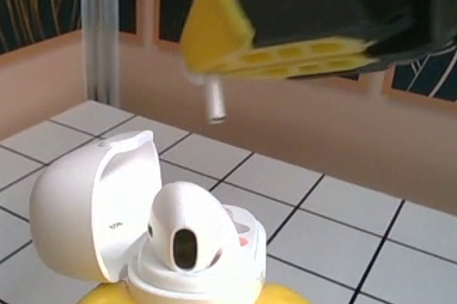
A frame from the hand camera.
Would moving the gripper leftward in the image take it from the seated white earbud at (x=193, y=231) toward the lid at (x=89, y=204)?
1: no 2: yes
2: yes

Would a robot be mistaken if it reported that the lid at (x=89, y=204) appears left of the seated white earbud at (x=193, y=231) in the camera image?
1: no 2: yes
1: no

